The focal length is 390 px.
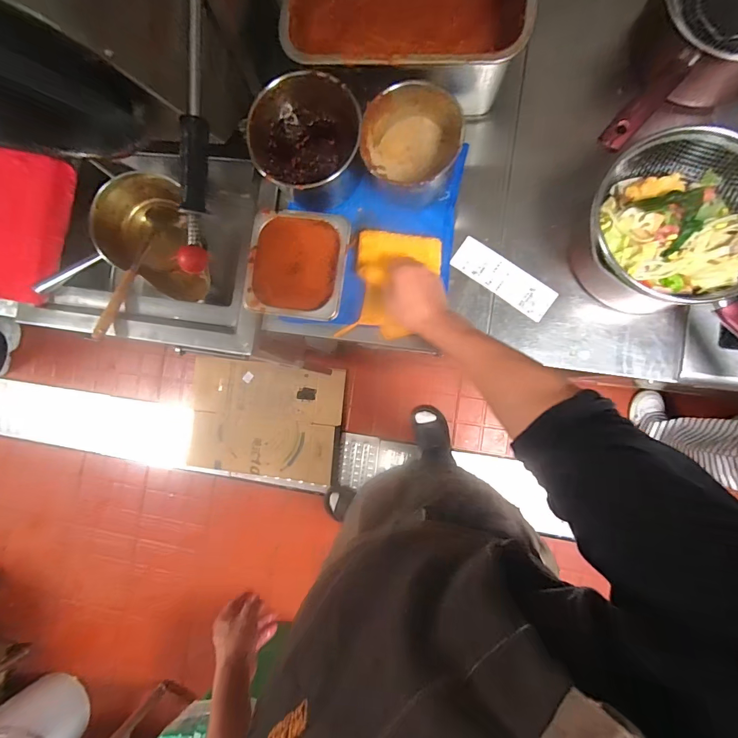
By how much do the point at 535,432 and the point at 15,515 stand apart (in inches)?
85.33

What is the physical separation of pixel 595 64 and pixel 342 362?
1080 millimetres

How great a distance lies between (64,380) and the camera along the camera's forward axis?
1.676 metres

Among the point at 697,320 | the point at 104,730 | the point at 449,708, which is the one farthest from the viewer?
the point at 104,730

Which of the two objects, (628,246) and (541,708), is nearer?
(541,708)

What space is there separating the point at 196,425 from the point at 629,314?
4.978 ft

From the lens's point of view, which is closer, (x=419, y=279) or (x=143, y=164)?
(x=419, y=279)

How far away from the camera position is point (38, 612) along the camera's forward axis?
1.647m

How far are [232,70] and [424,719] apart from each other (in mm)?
756

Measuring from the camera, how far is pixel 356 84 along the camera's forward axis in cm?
60.4

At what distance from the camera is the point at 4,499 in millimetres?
1671

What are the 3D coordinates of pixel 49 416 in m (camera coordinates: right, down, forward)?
(-1.409, 0.210, 1.711)

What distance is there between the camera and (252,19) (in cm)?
56.5

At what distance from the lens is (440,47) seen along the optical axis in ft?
2.085

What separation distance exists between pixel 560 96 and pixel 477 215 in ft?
0.748

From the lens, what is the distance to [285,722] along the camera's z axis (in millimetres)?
273

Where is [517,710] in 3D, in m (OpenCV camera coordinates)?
(0.069, 0.158, 0.179)

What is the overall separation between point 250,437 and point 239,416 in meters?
0.101

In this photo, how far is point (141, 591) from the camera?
5.551ft

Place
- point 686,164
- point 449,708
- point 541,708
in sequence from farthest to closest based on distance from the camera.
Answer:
1. point 686,164
2. point 449,708
3. point 541,708

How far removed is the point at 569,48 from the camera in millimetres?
619

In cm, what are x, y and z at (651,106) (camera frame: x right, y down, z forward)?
(38.7, -35.9, 53.0)

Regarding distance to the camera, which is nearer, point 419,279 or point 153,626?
point 419,279
